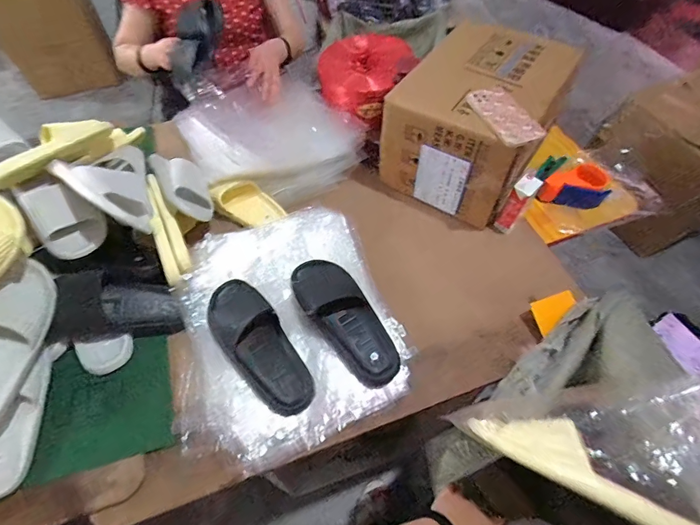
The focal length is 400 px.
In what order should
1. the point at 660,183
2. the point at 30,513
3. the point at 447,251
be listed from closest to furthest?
the point at 30,513, the point at 447,251, the point at 660,183

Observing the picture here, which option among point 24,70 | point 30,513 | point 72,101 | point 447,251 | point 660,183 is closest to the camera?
point 30,513

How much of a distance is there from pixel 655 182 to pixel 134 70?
1768 millimetres

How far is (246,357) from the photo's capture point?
67.9cm

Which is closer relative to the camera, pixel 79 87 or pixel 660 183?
pixel 660 183

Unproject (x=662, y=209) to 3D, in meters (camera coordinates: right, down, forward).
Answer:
(0.738, -0.125, 0.962)

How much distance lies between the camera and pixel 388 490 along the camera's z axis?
1.089m

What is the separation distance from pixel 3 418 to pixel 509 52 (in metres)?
1.111

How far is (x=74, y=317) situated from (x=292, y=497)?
30.71 inches

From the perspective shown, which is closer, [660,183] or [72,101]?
[660,183]

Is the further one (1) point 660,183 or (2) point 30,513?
(1) point 660,183

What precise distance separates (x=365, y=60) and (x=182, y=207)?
1.999ft

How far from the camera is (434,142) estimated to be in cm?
79.1

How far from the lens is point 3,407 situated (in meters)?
0.600

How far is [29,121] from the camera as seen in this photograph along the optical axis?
193.8cm

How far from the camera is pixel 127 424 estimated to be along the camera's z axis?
673 millimetres

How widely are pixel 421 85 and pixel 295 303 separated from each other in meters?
0.486

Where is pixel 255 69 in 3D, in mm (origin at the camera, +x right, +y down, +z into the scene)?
(-234, -477, 1003)

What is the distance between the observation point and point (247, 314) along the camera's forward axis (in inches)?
27.66

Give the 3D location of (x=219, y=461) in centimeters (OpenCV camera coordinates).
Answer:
(-21.2, 32.2, 65.1)

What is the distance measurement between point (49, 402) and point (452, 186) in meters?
0.835

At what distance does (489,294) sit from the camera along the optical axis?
0.911m

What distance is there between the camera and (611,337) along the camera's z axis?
689 millimetres
